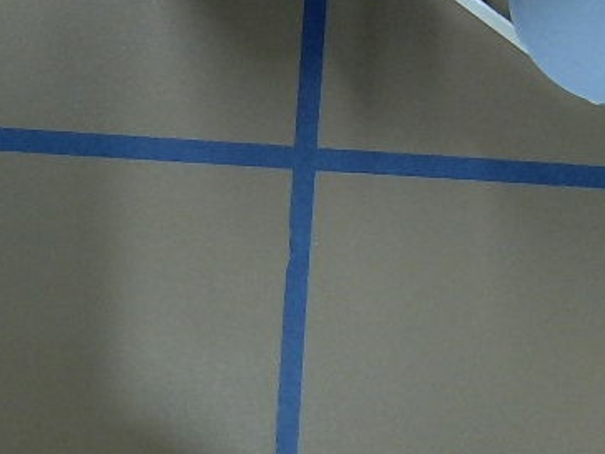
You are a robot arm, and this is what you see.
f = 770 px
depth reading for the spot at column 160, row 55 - 12.7 in
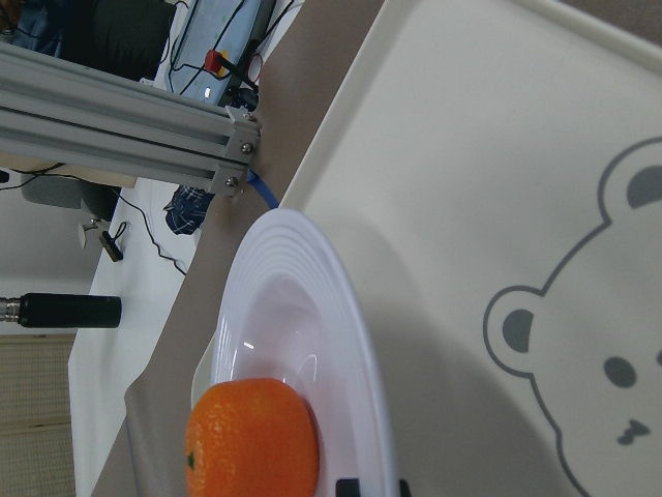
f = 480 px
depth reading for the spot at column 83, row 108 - 12.7 in
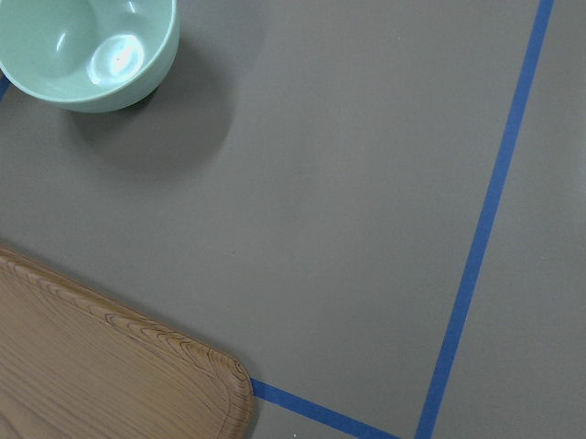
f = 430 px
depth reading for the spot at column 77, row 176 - 13.2 in
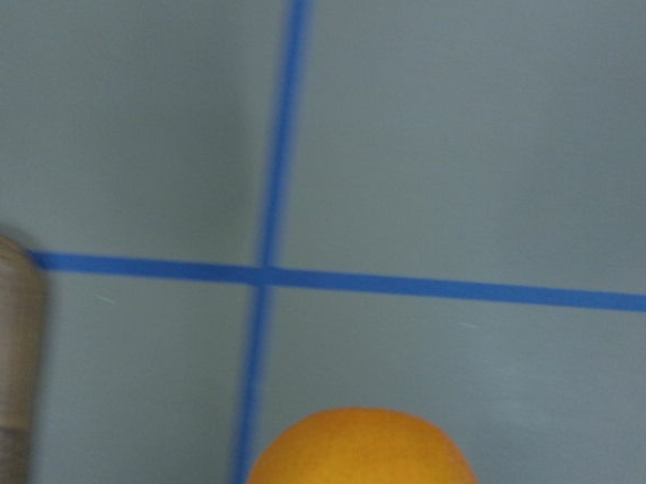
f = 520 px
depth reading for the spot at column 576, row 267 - 10.8 in
